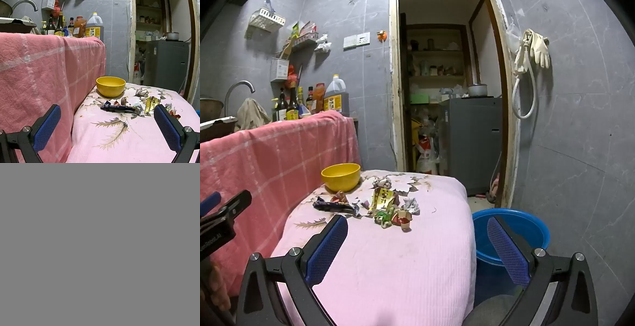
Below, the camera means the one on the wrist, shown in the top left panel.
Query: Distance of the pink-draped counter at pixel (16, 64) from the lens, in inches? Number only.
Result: 4.1
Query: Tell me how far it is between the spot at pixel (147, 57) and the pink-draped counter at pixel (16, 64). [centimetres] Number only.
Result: 166.0
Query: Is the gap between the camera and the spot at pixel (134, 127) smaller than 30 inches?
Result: Yes
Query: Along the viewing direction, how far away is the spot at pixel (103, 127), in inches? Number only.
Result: 11.6
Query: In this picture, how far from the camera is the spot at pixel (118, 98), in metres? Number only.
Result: 0.492
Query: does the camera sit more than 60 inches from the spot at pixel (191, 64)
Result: No
